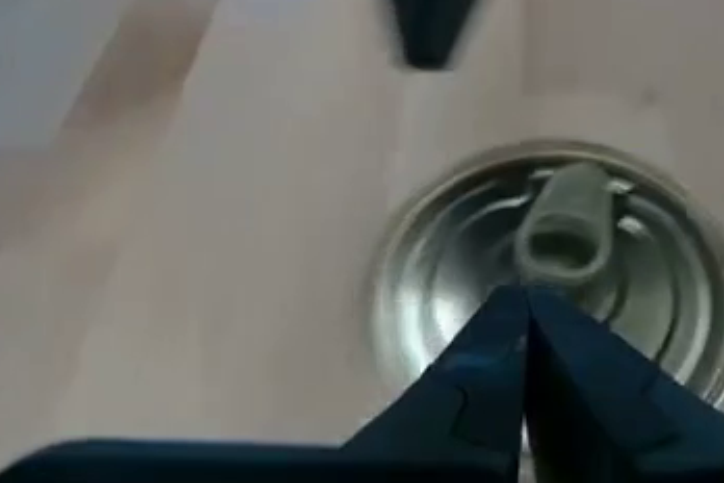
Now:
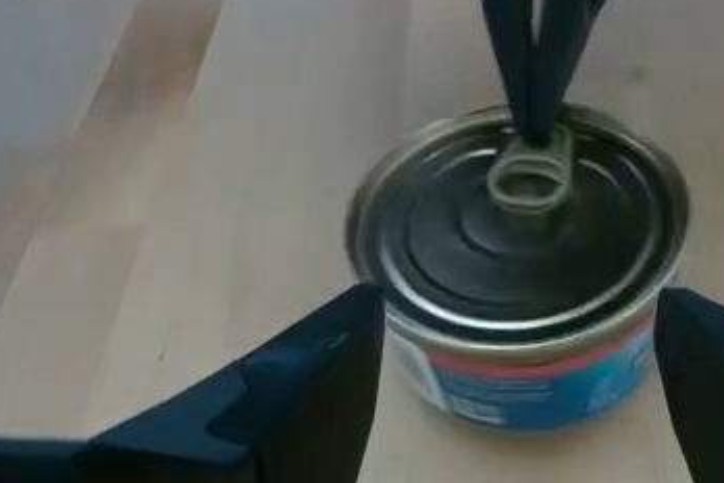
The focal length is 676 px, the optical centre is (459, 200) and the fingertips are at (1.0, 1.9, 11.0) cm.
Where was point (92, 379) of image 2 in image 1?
[54, 409]
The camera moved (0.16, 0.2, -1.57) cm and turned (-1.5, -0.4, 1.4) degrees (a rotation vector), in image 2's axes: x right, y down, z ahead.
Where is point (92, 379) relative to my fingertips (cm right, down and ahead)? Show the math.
Match in image 1: (54, 409)
Lens distortion: small
With the camera's turn undone = (54, 409) rotated by (1.5, 0.4, -1.4) degrees = (68, 399)
Shift in x = 68 - 92 = -24 px
Pixels from centre = 68 - 459 = -391 px
Depth = (focal length · move right - pixels from centre · move ahead) / shift = (676 · 0.16 - (-391) · (-1.57)) / (-24) = (108.16 - 613.87) / (-24) = -505.71 / (-24) = 21.1 cm
Right of the camera ≈ -11.6 cm
Down from the camera ≈ 5.7 cm
Offset = (right, down, depth) - fingertips = (-11.6, 5.7, 21.1) - (1.0, 1.9, 11.0) = (-12.6, 3.8, 10.1) cm
Between the fingers? no
